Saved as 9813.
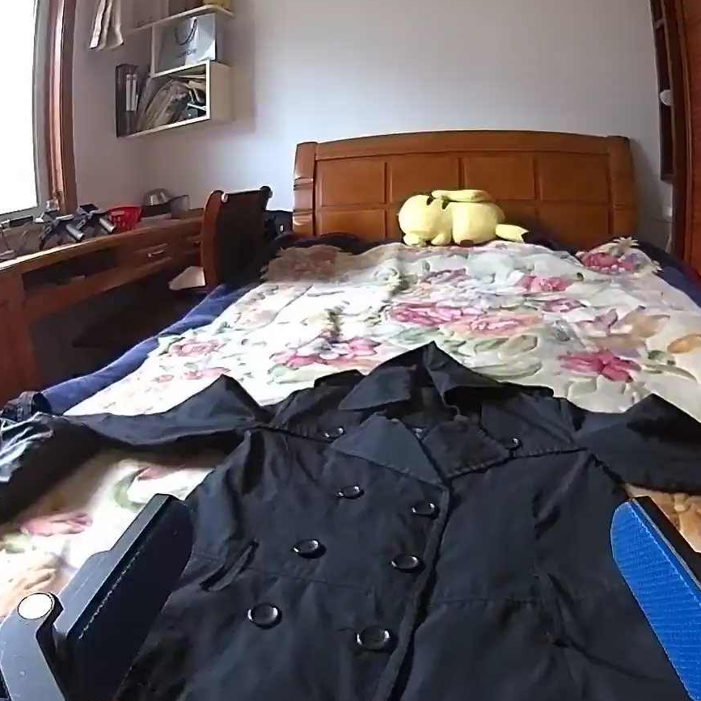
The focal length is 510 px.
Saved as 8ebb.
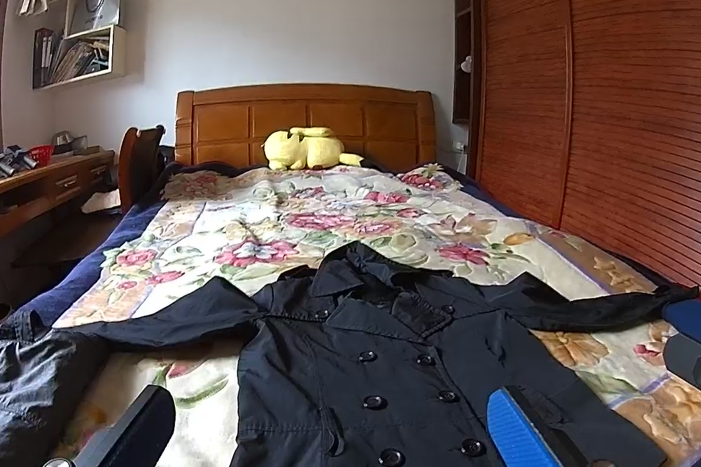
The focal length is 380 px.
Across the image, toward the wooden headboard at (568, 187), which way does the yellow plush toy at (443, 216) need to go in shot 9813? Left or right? right
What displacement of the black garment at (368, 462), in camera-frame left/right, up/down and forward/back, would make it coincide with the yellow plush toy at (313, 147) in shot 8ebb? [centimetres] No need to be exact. left 11; up 79; forward 130
